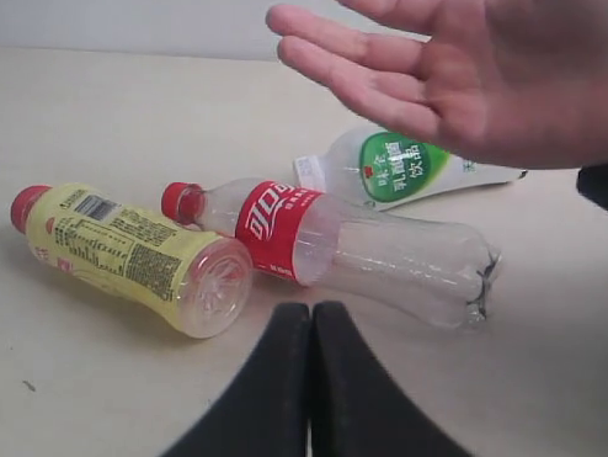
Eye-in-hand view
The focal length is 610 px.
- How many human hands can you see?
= I can see one human hand.
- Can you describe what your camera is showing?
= Three plastic bottles with red, yellow and green labels lie on a pale surface, with a person's open hand above them and a dark gripper part in the foreground.
- How much farther than the point at (400,208) is the point at (299,104) from the camera? (in mm) Digits only.
= 170
- Distance of the point at (57,168) from the lens? (in mm) Digits only.
= 594
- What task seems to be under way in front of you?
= Picking up or sorting items
- Depth to the green label at (401,168), please. (in mm) Digits only.
= 432
- Please tell me the depth of the point at (86,419) as seen from the camera. (in mm) Digits only.
= 359
